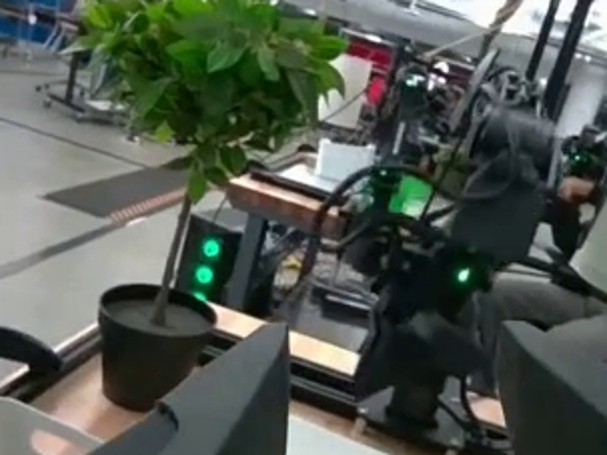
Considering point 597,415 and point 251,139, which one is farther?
point 251,139

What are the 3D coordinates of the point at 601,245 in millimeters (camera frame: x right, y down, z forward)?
(263, 16, 554)

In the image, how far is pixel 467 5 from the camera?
16.732 feet

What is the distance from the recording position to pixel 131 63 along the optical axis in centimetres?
59.7

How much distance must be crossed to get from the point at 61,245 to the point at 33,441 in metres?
3.175

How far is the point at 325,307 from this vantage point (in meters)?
3.122

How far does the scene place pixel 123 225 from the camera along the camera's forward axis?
4.056 metres

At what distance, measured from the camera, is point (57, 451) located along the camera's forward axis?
51.1cm

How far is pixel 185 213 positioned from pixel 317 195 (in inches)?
55.15

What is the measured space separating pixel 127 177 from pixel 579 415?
5195mm

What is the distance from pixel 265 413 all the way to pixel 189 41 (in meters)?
0.516

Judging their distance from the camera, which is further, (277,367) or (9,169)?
(9,169)

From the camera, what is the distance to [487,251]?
556 mm

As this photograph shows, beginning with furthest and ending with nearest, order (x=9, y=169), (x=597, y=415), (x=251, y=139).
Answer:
(x=9, y=169) > (x=251, y=139) > (x=597, y=415)

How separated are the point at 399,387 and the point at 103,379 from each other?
0.332 meters

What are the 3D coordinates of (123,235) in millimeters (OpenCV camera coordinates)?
(-1044, 49, 3848)

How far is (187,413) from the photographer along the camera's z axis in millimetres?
72

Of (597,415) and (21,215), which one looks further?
(21,215)

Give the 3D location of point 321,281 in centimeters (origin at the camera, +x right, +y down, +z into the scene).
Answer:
(9.1, 26.4, 315.7)

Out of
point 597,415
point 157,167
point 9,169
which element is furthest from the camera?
point 157,167

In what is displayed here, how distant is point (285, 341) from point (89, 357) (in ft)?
2.311

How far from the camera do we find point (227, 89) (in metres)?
0.565

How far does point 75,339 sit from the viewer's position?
29.93 inches
